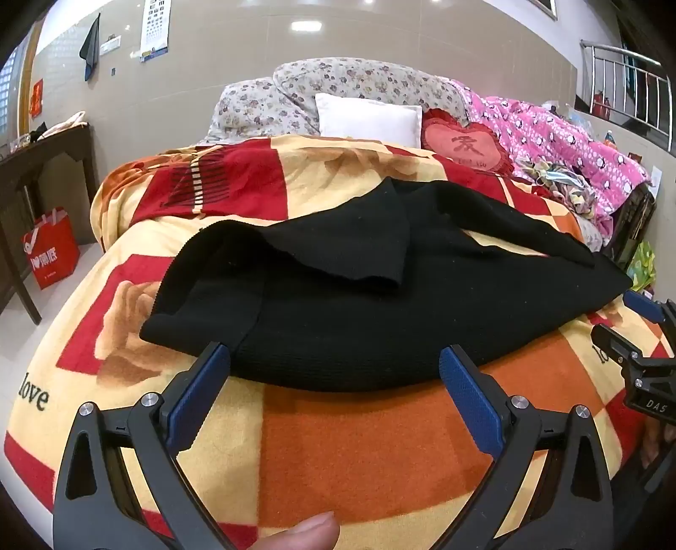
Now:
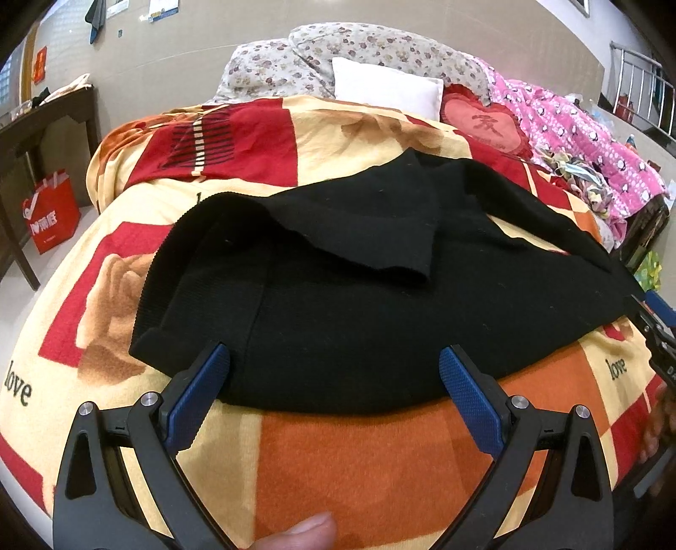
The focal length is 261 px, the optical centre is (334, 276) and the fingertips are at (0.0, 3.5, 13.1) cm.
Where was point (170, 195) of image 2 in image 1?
[174, 230]
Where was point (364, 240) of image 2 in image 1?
[343, 258]
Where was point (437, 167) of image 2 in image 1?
[412, 192]
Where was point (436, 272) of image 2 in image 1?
[411, 281]
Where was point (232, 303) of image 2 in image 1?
[232, 315]
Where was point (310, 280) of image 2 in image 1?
[299, 293]
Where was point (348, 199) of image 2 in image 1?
[331, 226]
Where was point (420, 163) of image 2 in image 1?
[396, 190]
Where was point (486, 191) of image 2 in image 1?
[459, 208]
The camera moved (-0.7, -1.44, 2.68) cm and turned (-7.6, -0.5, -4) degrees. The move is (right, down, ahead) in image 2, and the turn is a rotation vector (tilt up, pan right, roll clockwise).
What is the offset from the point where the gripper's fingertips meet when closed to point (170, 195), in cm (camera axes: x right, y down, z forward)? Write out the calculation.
Same point in image 1: (174, 230)
Lens distortion: too large to triangulate
Estimated depth ≈ 22.3 cm
Right of the camera ≈ -17.1 cm
Down from the camera ≈ -8.5 cm
Offset = (right, down, depth) - fingertips = (-17.1, -8.5, 22.3) - (0.0, 3.5, 13.1) = (-17.1, -12.0, 9.2) cm
Between the fingers? no
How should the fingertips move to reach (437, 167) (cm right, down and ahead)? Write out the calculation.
Same point in image 1: (412, 192)
Lens distortion: too large to triangulate
Estimated depth ≈ 23.5 cm
Right of the camera ≈ 10.5 cm
Down from the camera ≈ -11.2 cm
Offset = (right, down, depth) - fingertips = (10.5, -11.2, 23.5) - (0.0, 3.5, 13.1) = (10.5, -14.7, 10.4) cm
Between the fingers? no
